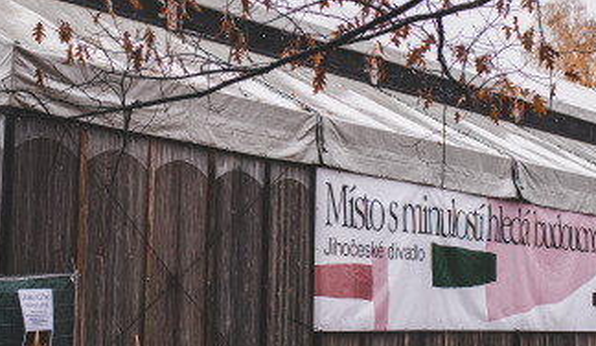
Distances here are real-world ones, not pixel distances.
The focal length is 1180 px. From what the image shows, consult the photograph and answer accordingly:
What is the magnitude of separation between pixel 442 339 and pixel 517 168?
2.95 m

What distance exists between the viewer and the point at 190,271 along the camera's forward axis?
12.4 metres

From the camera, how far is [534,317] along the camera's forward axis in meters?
17.8

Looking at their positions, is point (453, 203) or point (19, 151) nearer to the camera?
point (19, 151)

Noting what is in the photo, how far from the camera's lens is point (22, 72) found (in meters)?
10.5

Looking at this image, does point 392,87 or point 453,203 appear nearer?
point 453,203

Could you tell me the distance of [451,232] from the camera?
16132mm

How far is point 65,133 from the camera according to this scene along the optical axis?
11106 mm

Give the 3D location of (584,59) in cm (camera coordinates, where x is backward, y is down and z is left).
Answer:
(-4251, -397, -995)

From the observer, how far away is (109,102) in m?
11.3

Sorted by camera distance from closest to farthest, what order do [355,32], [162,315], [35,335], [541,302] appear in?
[355,32]
[35,335]
[162,315]
[541,302]

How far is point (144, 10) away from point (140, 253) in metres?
4.47

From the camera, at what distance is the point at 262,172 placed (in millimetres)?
13408

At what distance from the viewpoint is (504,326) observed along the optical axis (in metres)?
17.1

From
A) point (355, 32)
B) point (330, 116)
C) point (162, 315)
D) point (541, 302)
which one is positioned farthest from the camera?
point (541, 302)

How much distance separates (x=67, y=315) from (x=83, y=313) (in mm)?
659

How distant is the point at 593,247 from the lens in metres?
19.4

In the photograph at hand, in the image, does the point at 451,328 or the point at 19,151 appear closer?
the point at 19,151

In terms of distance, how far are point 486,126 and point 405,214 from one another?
4.94 meters

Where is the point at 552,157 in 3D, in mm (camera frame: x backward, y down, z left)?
(-19811, -259, -4136)

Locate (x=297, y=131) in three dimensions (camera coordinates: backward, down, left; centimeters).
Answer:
(-1365, -48, 1)

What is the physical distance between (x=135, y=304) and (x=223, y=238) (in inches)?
60.9

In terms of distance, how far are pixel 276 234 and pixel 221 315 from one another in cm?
130
